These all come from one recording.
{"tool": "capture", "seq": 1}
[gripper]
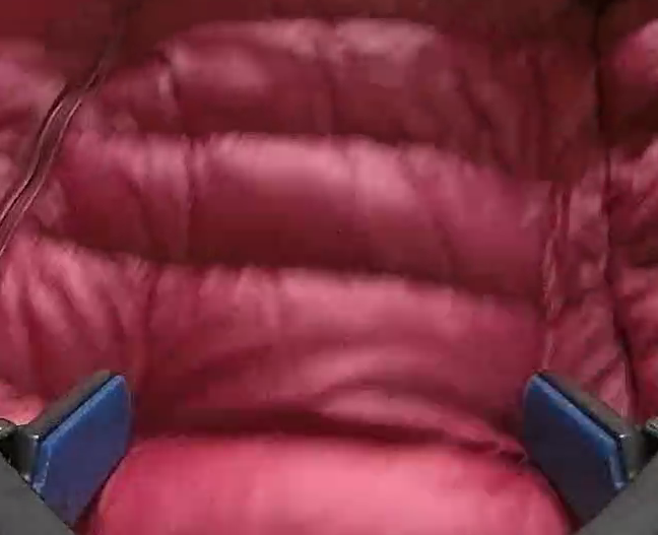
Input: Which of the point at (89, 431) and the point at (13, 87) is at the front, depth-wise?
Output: point at (89, 431)
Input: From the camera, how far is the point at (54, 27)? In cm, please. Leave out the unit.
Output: 21.8
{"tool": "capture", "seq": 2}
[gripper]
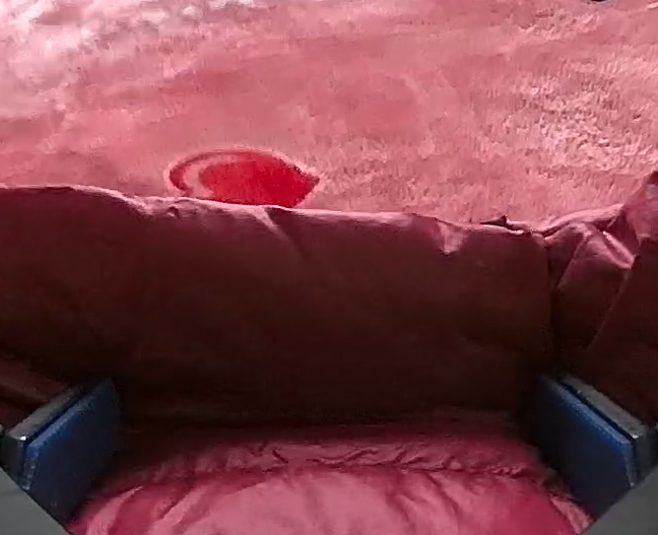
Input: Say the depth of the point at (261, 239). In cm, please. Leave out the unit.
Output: 11.8
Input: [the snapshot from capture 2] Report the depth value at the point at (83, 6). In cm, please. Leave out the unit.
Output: 40.4
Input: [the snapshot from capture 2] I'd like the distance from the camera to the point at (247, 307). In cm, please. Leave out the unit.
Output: 12.1
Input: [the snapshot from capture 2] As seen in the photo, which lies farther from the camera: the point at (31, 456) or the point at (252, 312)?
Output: point at (252, 312)
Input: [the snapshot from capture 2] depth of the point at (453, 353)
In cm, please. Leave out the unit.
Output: 12.1
